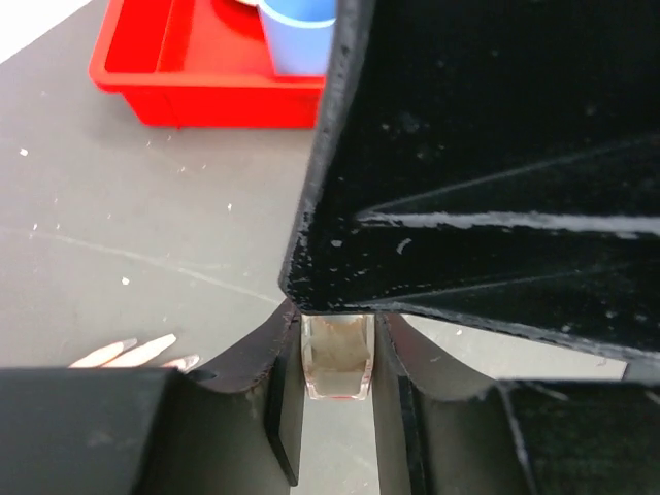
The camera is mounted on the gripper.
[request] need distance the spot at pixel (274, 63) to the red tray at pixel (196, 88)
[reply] Best guess: 7.3 centimetres.
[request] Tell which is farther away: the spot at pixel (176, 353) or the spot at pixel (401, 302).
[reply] That would be the spot at pixel (176, 353).
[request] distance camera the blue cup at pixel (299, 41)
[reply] Its depth is about 32.0 centimetres.
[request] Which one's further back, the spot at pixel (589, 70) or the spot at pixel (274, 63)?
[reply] The more distant is the spot at pixel (274, 63).
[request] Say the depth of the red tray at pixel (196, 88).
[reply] It's roughly 34.7 centimetres from the lens.
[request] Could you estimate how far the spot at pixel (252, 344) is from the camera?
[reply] About 9.4 centimetres from the camera.
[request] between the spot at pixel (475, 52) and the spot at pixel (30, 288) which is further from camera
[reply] The spot at pixel (30, 288).
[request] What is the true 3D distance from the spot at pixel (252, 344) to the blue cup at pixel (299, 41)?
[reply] About 29.3 centimetres, straight-line.
